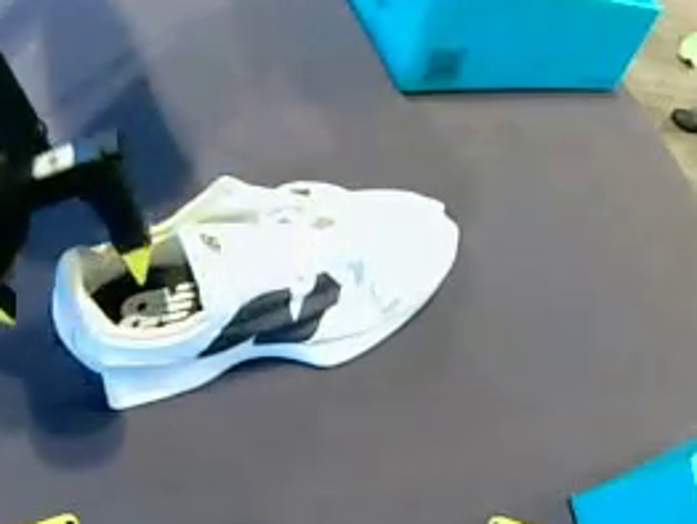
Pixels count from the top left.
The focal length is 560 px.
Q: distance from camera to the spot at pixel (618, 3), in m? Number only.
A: 0.501
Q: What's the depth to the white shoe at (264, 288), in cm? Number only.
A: 32.7
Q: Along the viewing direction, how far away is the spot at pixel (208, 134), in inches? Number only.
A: 19.4
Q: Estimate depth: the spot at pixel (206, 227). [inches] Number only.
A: 13.2
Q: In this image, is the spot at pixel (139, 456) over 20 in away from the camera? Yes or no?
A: No.
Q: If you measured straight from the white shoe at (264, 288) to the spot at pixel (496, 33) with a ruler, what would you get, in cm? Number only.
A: 36.3
